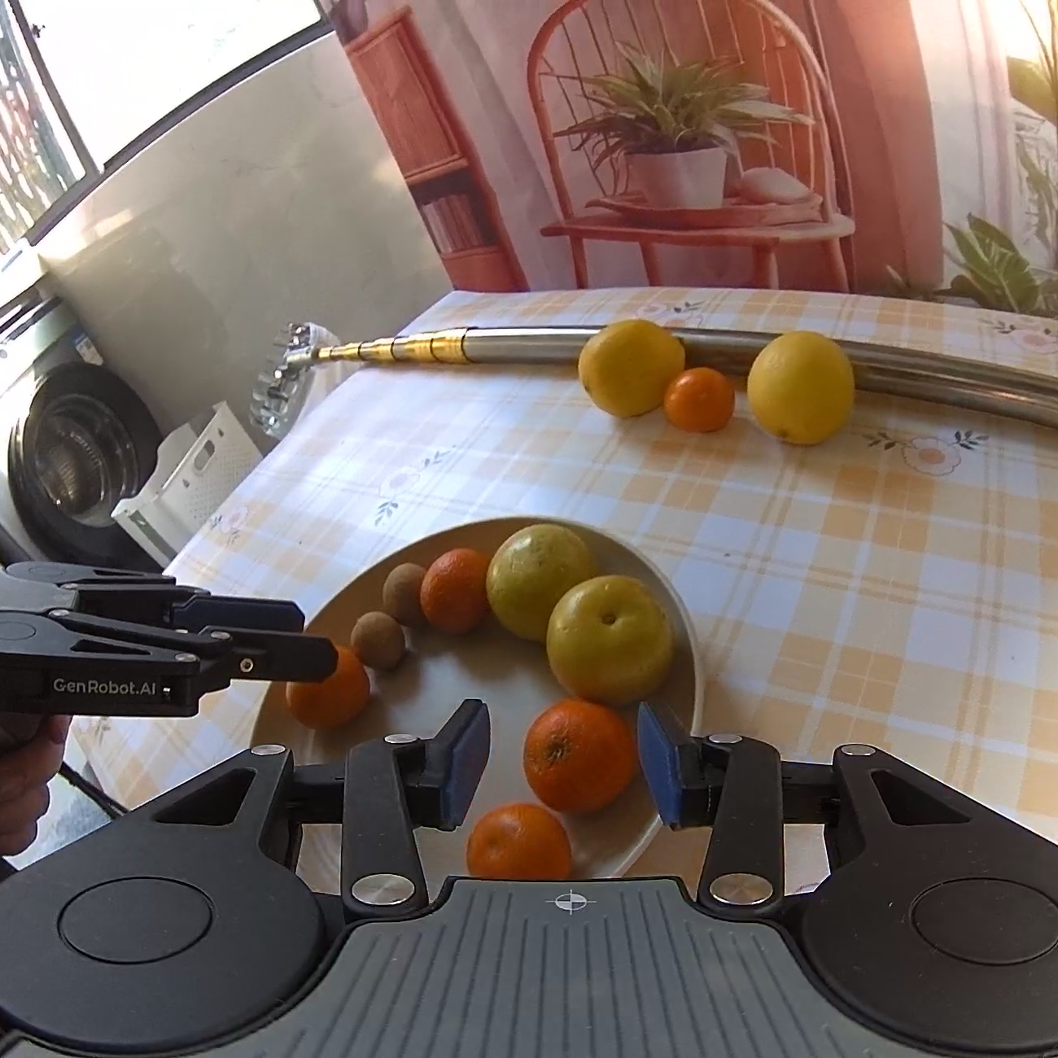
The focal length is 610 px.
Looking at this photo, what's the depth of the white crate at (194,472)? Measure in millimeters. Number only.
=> 1043
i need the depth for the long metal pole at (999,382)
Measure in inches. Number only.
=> 9.7
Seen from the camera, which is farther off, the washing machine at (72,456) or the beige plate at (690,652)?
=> washing machine
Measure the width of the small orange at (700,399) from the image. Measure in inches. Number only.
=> 1.5
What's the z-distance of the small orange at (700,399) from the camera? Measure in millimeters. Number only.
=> 310
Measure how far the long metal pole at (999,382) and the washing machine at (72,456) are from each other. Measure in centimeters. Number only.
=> 172.0
